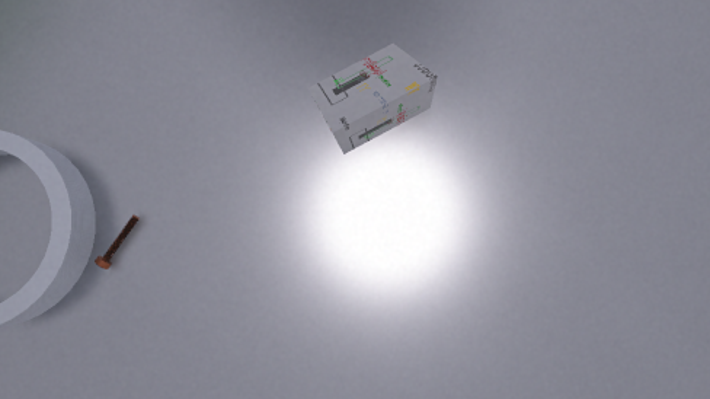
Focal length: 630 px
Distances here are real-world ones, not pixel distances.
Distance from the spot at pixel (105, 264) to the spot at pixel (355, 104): 14.6 cm
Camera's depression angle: 84 deg
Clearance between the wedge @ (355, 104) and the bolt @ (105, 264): 10.3 cm
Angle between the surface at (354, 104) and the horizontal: 56 deg
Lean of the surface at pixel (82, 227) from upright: 0 deg
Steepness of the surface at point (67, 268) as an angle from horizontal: 89 deg
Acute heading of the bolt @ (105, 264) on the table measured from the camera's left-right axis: 56 deg
